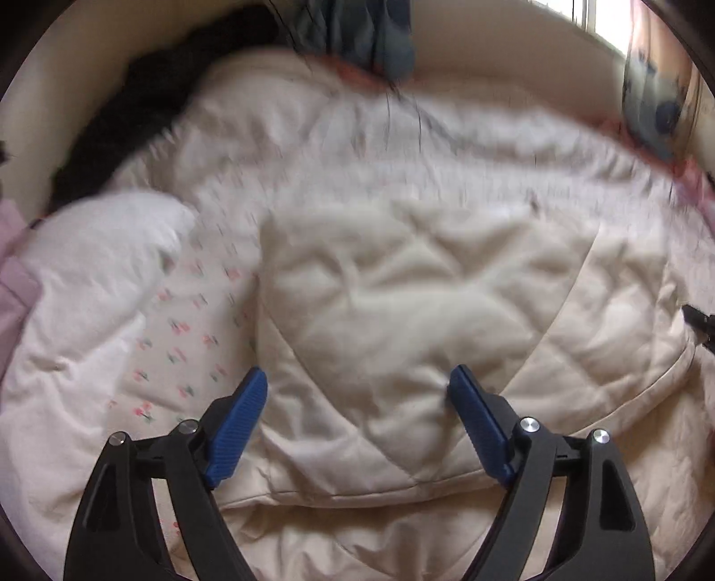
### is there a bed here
Yes.

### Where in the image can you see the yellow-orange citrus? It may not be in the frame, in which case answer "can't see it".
can't see it

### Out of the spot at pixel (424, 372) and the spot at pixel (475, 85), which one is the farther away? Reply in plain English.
That's the spot at pixel (475, 85).

